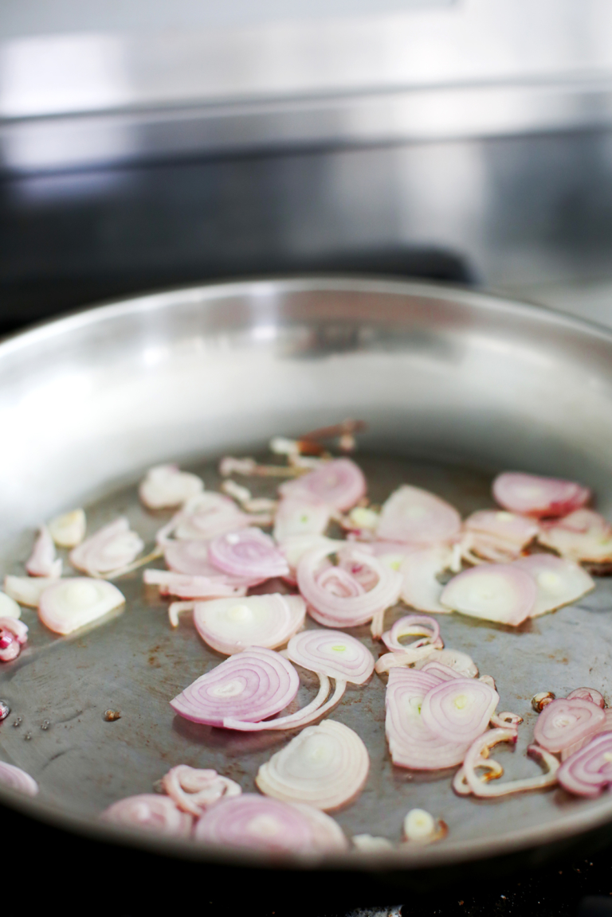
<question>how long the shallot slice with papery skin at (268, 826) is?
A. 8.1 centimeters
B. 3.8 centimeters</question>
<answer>B.</answer>
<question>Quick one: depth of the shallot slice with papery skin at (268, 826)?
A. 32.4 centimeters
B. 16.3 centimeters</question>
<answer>A.</answer>
